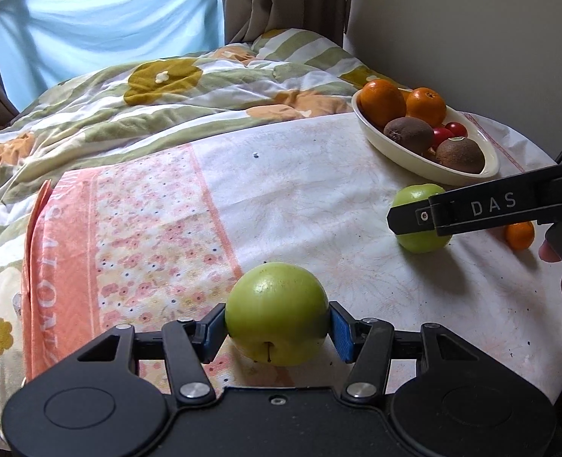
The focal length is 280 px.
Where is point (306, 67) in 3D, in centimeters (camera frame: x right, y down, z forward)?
(8.2, -51.8, 80.3)

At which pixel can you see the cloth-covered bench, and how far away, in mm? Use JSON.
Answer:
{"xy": [301, 194], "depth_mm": 246}

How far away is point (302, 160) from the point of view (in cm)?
27.6

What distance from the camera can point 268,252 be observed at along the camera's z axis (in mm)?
204

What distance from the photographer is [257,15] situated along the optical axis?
3.103 feet

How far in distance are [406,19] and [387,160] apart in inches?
42.26

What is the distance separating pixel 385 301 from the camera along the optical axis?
18.4 centimetres

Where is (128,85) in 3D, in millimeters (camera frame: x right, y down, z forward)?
(-495, -476, 745)

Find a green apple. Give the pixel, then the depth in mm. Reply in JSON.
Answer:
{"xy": [277, 313], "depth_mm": 117}

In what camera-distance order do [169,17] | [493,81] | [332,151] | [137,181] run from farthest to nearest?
[169,17] > [493,81] > [332,151] > [137,181]

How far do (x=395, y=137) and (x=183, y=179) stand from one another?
21.6 centimetres

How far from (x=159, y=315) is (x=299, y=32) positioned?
1.18 metres

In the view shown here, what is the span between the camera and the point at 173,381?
61 millimetres

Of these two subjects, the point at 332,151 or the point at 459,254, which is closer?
the point at 459,254

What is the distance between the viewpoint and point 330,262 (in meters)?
0.20

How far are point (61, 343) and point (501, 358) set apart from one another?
32.9 centimetres

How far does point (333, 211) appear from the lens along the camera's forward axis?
23.5 centimetres

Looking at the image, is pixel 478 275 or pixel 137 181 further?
pixel 137 181

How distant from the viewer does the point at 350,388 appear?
5.9cm
